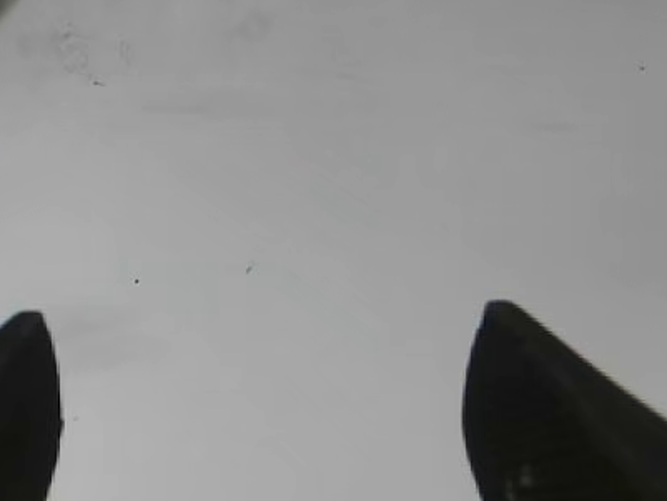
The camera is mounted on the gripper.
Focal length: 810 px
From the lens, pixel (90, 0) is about 47 centimeters away.
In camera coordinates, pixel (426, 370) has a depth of 36 centimeters.
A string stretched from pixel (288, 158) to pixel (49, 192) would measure 12 centimeters.
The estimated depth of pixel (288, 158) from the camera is 42 centimeters.
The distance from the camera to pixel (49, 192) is 39 centimeters.
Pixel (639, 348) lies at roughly 38 centimeters from the camera.
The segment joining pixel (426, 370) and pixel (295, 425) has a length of 6 centimeters.
